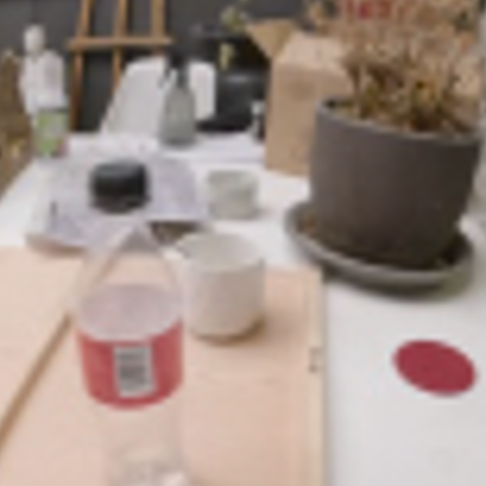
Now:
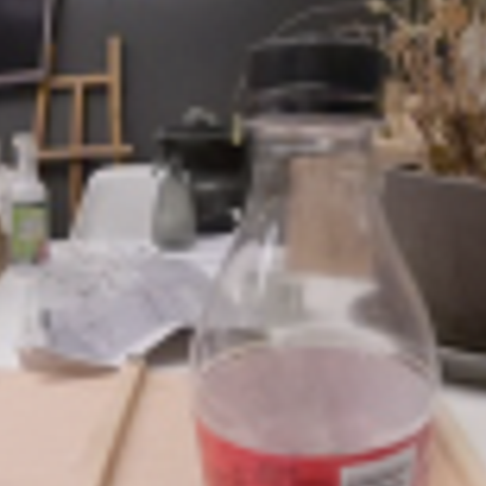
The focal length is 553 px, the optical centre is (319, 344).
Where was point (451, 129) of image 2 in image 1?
[372, 76]
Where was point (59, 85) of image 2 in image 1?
out of view
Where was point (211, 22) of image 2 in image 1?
out of view
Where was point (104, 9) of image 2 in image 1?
out of view
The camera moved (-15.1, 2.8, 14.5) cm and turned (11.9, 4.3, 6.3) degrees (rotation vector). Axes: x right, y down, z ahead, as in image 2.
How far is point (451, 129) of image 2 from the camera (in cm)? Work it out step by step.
Match in image 1: (372, 76)
Lens distortion: too large to triangulate
Estimated depth ≈ 54.0 cm
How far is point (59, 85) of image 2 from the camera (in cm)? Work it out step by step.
Match in image 1: out of view, so can't triangulate
Estimated depth ≈ 205.5 cm
